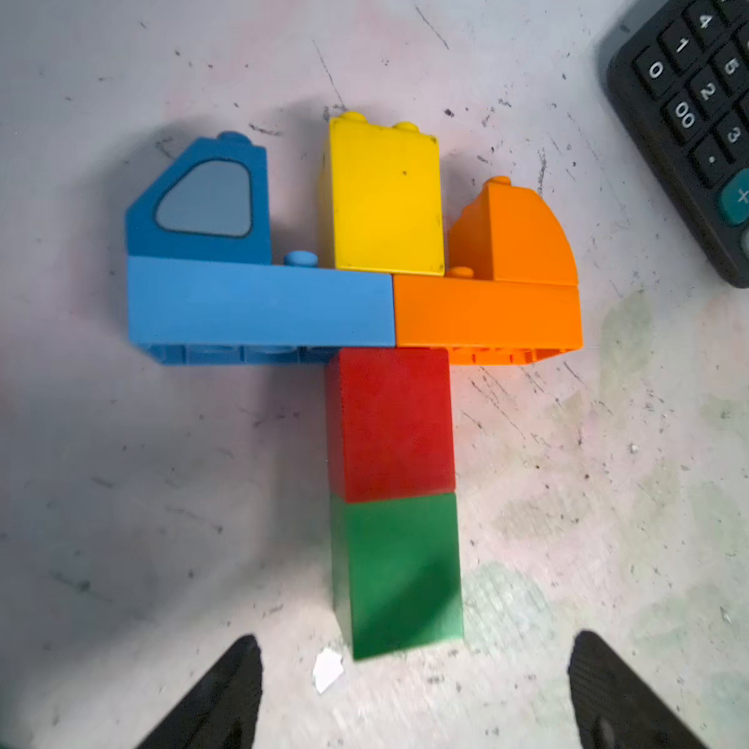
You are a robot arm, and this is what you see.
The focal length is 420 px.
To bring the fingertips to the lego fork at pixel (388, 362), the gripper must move seven millimetres to the left, forty-six millimetres up and forty-two millimetres forward.
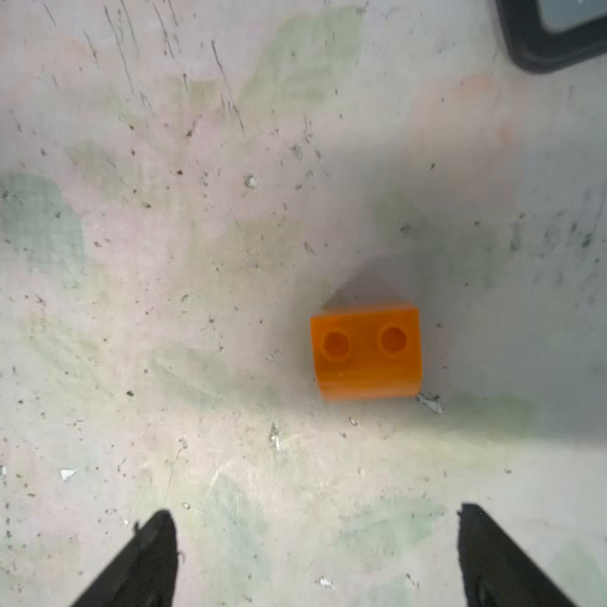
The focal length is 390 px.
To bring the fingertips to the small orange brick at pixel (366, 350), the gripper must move sixteen millimetres to the right, twenty-six millimetres up and thirty-three millimetres forward.
